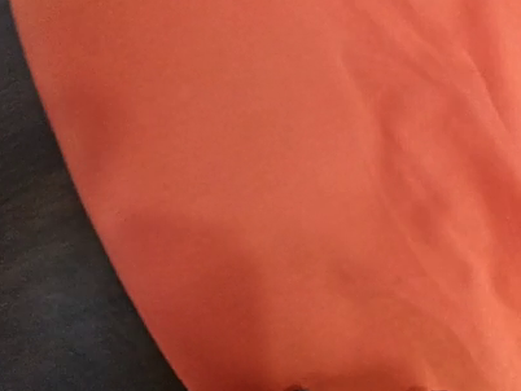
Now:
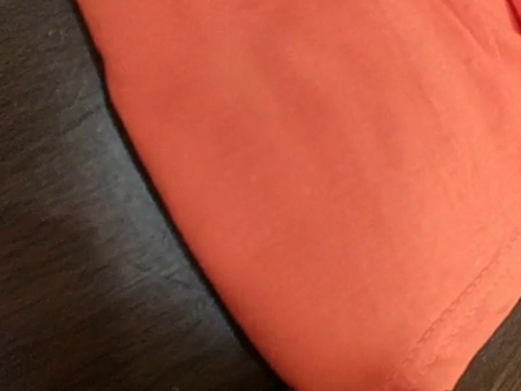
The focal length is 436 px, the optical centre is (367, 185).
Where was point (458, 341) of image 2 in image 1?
out of view
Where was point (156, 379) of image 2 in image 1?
moved
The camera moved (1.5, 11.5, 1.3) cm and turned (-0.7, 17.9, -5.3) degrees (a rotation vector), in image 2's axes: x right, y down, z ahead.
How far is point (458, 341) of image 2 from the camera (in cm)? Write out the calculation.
Match in image 1: out of view, so can't triangulate
Depth ≈ 11.4 cm
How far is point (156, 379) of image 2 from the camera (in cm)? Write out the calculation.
Match in image 1: it moved, so can't triangulate
Depth ≈ 7.8 cm
